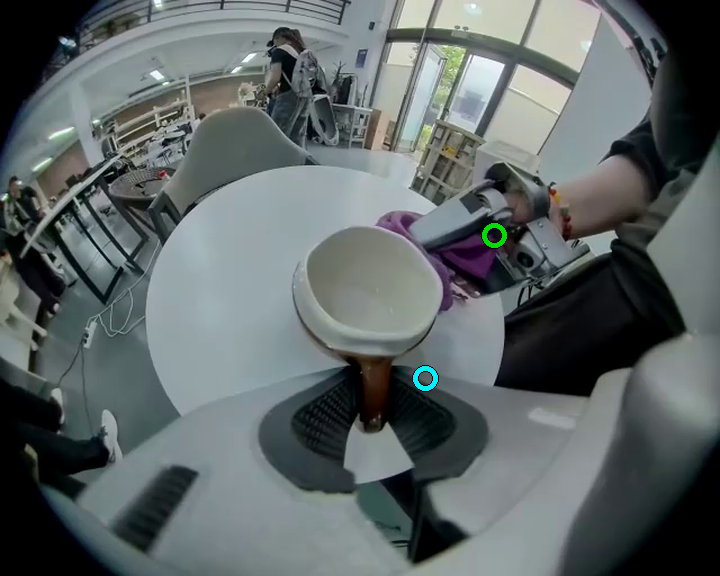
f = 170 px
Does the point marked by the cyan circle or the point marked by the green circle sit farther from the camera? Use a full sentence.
Between the point marked by the cyan circle and the point marked by the green circle, the greater distance from the camera belongs to the point marked by the green circle.

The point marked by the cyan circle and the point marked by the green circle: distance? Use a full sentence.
The distance from the point marked by the cyan circle to the point marked by the green circle is 161 millimeters.

